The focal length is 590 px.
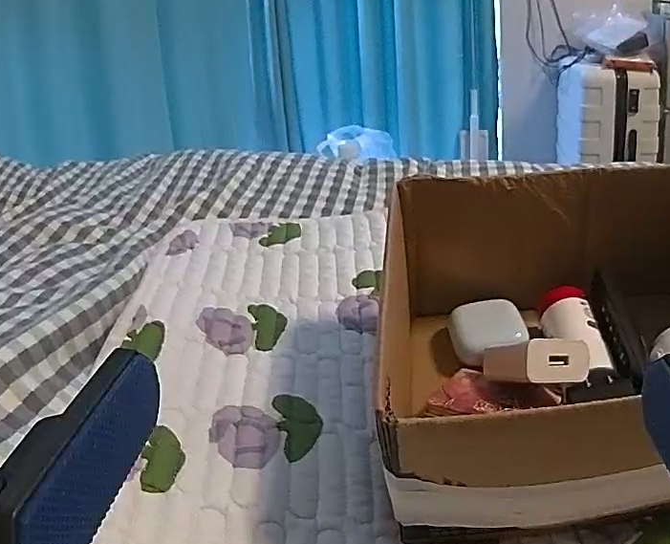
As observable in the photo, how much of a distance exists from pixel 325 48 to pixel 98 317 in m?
2.073

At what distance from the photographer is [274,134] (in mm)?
2344

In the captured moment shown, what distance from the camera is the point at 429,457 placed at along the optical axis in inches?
8.67

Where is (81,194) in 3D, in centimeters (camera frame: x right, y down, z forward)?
(-28.7, -7.9, 61.7)

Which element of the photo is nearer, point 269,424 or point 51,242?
point 269,424

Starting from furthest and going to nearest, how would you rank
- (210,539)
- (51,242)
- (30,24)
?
(30,24) → (51,242) → (210,539)

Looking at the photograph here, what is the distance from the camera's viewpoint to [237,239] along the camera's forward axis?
506 millimetres

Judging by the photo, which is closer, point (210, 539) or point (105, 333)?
point (210, 539)

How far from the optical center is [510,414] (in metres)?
0.205

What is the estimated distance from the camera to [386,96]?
7.383ft

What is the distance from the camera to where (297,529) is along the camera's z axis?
271mm

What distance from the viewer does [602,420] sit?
20.4 centimetres

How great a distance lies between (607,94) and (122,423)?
1.804 m

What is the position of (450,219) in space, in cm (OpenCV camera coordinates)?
(7.3, -3.3, 36.6)

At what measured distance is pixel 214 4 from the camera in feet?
5.978

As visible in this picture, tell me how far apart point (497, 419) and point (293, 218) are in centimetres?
36.6

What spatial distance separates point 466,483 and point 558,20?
2.077 metres

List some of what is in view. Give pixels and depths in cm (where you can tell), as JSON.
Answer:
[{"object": "white USB charger", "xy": [555, 360], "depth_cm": 29.6}, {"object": "white earbud case", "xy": [486, 324], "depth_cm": 36.6}, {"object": "open box", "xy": [599, 399]}, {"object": "long black bar", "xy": [615, 332], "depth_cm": 32.7}, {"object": "quilted floral mat", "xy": [325, 536], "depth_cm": 27.0}, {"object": "red-capped white bottle", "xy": [569, 314], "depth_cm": 34.7}]
